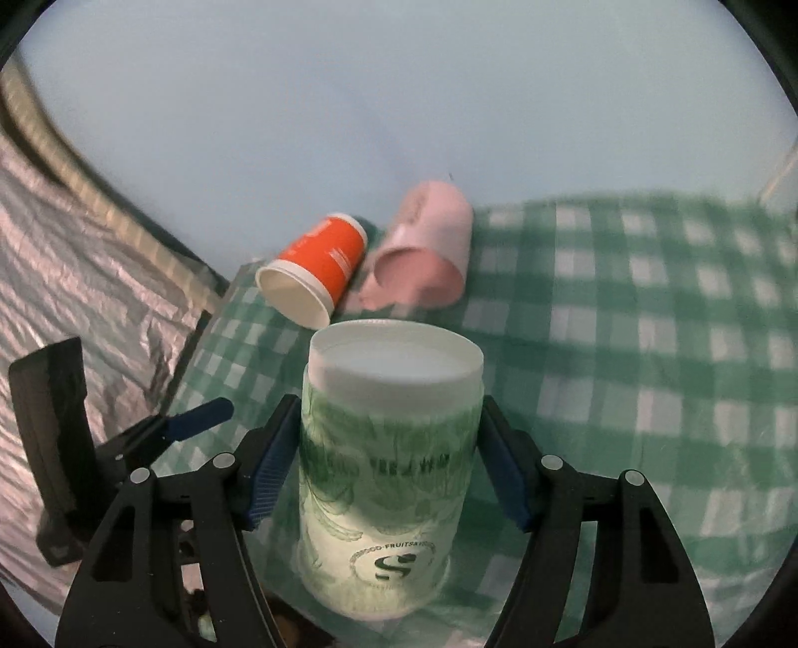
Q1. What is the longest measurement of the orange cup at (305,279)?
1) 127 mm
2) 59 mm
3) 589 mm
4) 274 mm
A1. 1

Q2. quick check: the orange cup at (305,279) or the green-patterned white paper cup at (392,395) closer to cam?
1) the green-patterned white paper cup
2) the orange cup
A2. 1

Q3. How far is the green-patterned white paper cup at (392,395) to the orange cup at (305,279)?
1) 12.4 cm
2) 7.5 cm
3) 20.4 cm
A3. 3

